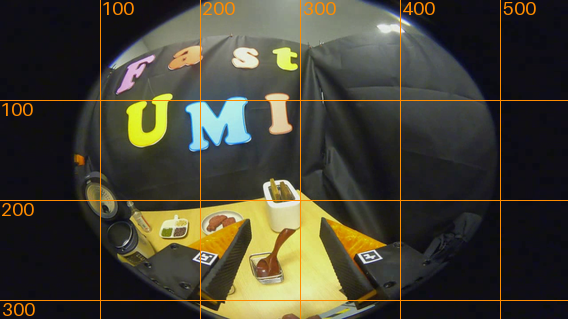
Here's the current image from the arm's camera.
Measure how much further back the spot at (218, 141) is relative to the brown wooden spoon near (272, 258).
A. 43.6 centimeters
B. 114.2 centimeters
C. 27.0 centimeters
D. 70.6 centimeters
A. 43.6 centimeters
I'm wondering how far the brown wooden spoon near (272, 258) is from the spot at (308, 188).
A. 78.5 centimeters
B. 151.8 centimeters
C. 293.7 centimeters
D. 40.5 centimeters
A. 78.5 centimeters
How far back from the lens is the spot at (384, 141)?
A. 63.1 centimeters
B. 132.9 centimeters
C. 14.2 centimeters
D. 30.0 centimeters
A. 63.1 centimeters
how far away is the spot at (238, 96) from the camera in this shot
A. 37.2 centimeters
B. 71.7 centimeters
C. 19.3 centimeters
B. 71.7 centimeters
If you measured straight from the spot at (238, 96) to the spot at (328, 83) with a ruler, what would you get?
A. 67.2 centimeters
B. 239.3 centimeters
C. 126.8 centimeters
A. 67.2 centimeters
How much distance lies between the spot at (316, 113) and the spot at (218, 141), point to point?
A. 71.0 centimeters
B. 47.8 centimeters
A. 71.0 centimeters
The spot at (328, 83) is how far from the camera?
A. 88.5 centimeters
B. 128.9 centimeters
A. 88.5 centimeters
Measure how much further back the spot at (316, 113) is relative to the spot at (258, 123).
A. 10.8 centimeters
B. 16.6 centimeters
B. 16.6 centimeters
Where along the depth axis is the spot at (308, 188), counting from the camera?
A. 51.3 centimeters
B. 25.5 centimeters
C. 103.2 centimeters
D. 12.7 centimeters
C. 103.2 centimeters
